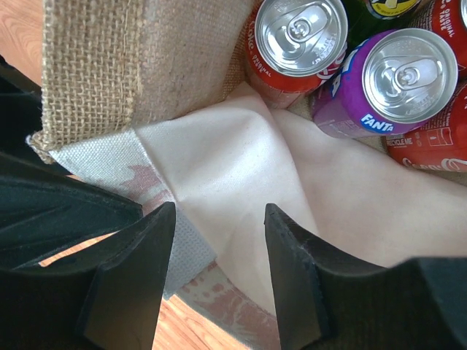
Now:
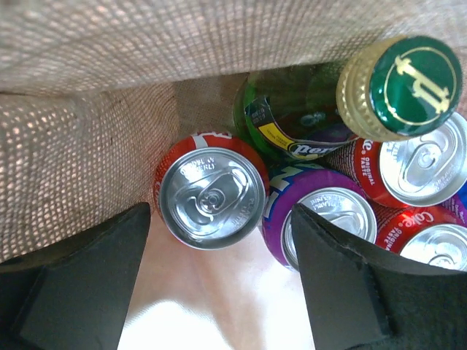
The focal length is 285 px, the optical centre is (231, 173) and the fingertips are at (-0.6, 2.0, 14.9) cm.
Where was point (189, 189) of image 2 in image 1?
[280, 20]
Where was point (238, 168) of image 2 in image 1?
[325, 2]
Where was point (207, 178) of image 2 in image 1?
[297, 9]
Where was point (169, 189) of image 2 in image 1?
[264, 18]
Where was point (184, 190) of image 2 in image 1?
[276, 20]
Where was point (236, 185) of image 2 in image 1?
[323, 15]
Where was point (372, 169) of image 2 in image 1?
[452, 19]
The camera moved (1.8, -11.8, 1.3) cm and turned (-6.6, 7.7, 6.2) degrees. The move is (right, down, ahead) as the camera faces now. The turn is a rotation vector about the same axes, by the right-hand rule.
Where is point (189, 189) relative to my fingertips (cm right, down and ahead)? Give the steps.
Same point in image 1: (280, 20)
Lens distortion: small
Without the rotation = (280, 20) rotated by (6.6, -7.7, -6.2) degrees = (224, -26)
Shift in y = -26 − 189 = -215 px
Pixels from centre = -26 − 173 = -199 px
Depth = (focal length × move down − pixels from centre × move ahead) ÷ shift = (285 × (-11.8) − (-199) × 1.3) ÷ (-215) = (-3363 − (-258.7)) ÷ (-215) = -3104.3 ÷ (-215) = 14.4 cm
Right of the camera = (x − centre x) × depth ÷ focal length = (189 − 231) × 14.4 ÷ 285 = -2.1 cm
Down from the camera = (y − centre y) × depth ÷ focal length = (189 − 173) × 14.4 ÷ 285 = 0.8 cm
From the fingertips = (right, down, depth) − fingertips = (-2.1, 0.8, 14.4) − (-0.6, 2.0, 14.9) = (-1.5, -1.2, -0.5) cm
Between the fingers? maybe
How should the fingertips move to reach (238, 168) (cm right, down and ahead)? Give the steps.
Same point in image 1: (325, 2)
Lens distortion: small
Without the rotation = (325, 2) rotated by (6.6, -7.7, -6.2) degrees = (269, -48)
Shift in y = -48 − 168 = -216 px
Pixels from centre = -48 − 173 = -221 px
Depth = (focal length × move down − pixels from centre × move ahead) ÷ shift = (285 × (-11.8) − (-221) × 1.3) ÷ (-216) = (-3363 − (-287.3)) ÷ (-216) = -3075.7 ÷ (-216) = 14.2 cm
Right of the camera = (x − centre x) × depth ÷ focal length = (238 − 231) × 14.2 ÷ 285 = 0.3 cm
Down from the camera = (y − centre y) × depth ÷ focal length = (168 − 173) × 14.2 ÷ 285 = -0.2 cm
From the fingertips = (right, down, depth) − fingertips = (0.3, -0.2, 14.2) − (-0.6, 2.0, 14.9) = (0.9, -2.2, -0.7) cm
Between the fingers? no
